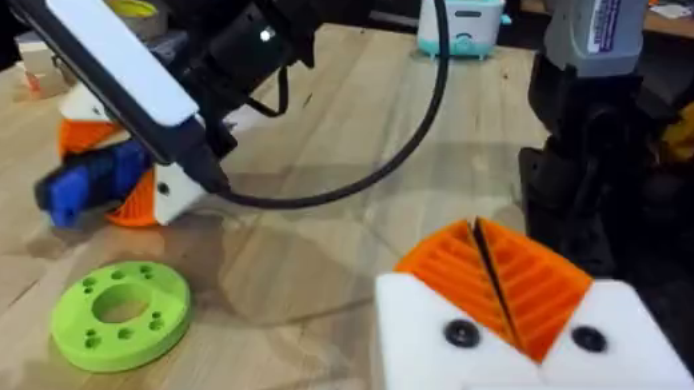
Q: Depth to the spot at pixel x=84, y=131, please.
(1) 40.4 centimetres (2) 4.1 centimetres (3) 8.7 centimetres (4) 18.8 centimetres
A: (1)
Q: Does the screwdriver near x=86, y=188 fall at a range of less than 80 centimetres from the camera?
(1) Yes (2) No
A: (1)
Q: How far does the spot at pixel x=573, y=370 lie from the point of view of this shot?
(1) 4.9 centimetres (2) 22.4 centimetres (3) 10.5 centimetres
A: (3)
Q: What is the depth value of the white holder blocks near x=519, y=369?
(1) 17.7 centimetres (2) 30.3 centimetres (3) 10.4 centimetres (4) 6.1 centimetres
A: (3)
